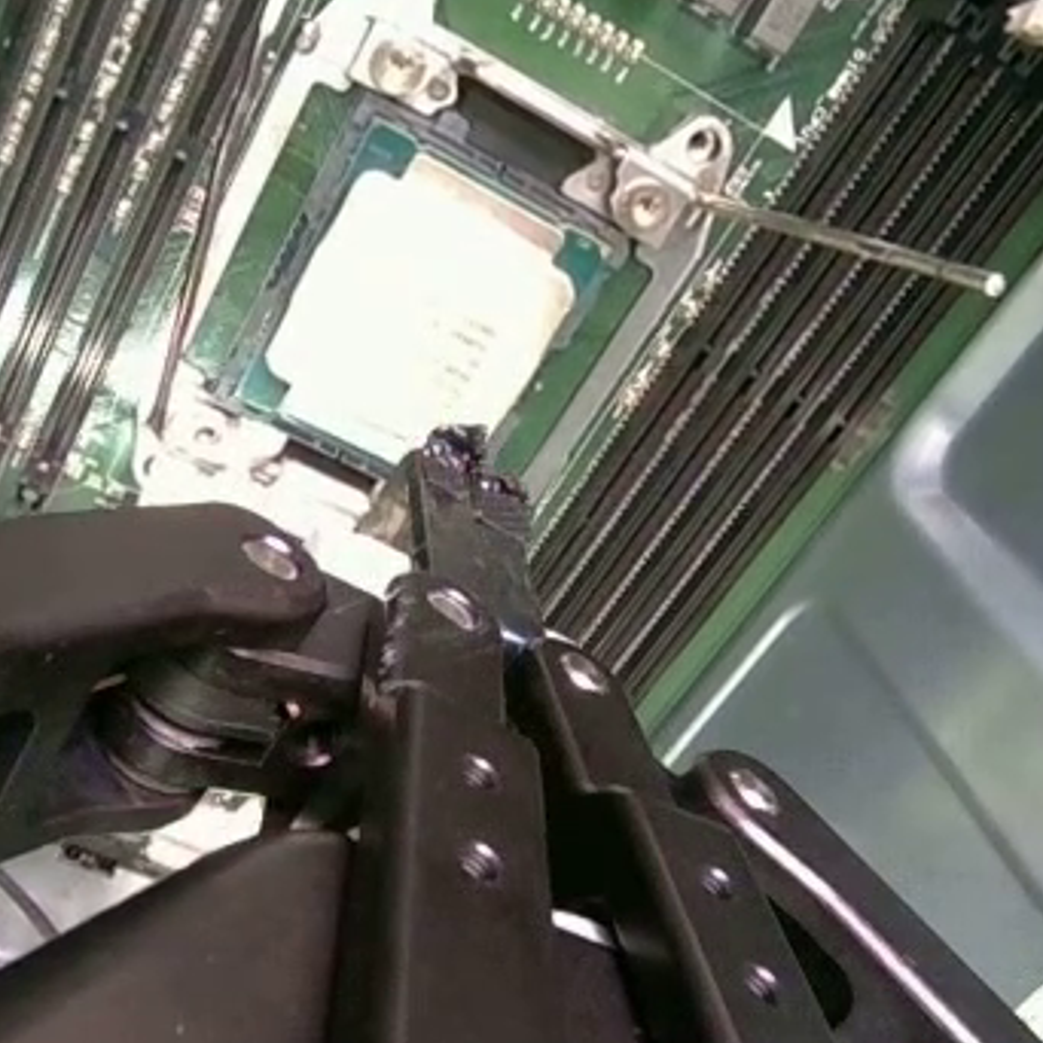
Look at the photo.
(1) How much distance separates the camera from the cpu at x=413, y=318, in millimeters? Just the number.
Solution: 202
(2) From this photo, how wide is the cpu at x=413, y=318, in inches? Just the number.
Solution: 1.7
